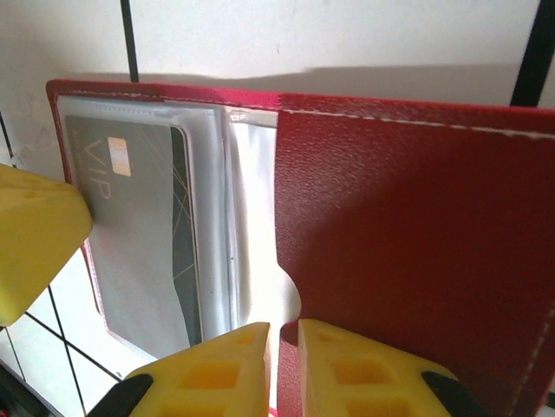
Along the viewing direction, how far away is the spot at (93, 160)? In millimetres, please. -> Around 110 millimetres.
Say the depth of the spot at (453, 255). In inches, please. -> Around 2.5 inches.
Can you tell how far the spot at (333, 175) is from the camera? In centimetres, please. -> Around 7.0 centimetres.
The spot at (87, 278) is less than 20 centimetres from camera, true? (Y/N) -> Y.
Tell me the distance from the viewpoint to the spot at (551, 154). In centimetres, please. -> Around 5.0 centimetres.
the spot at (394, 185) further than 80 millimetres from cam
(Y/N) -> N.
